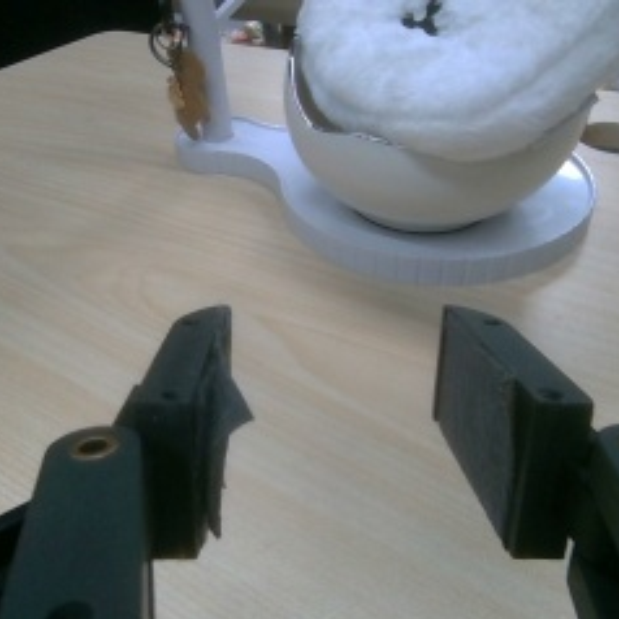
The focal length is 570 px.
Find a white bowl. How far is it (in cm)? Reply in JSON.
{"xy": [414, 191], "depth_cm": 23.0}
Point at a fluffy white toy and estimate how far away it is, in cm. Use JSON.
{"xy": [461, 92], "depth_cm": 19.0}
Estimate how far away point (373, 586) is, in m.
0.16
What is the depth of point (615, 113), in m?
0.40
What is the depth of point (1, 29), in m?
0.76
